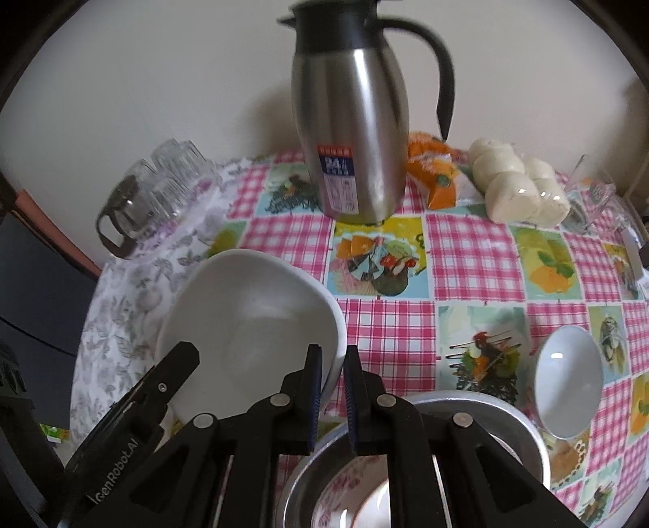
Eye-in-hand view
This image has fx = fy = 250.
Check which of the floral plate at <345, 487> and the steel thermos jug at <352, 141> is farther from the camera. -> steel thermos jug
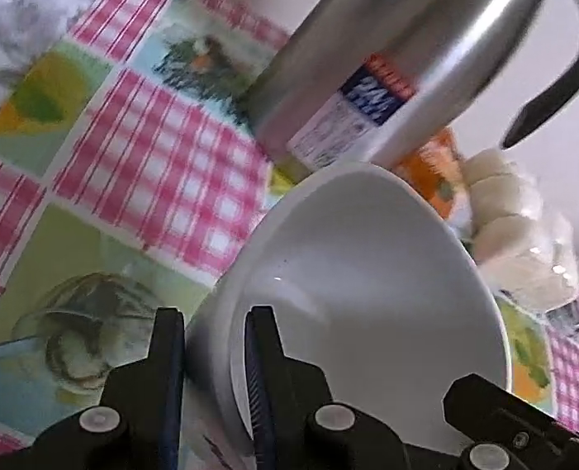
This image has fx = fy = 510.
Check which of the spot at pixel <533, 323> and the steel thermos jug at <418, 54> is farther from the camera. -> spot at pixel <533, 323>
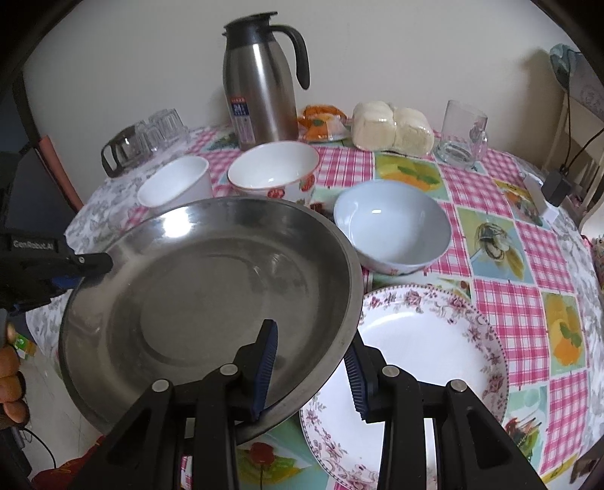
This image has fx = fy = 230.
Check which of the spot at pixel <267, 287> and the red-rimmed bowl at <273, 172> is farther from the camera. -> red-rimmed bowl at <273, 172>
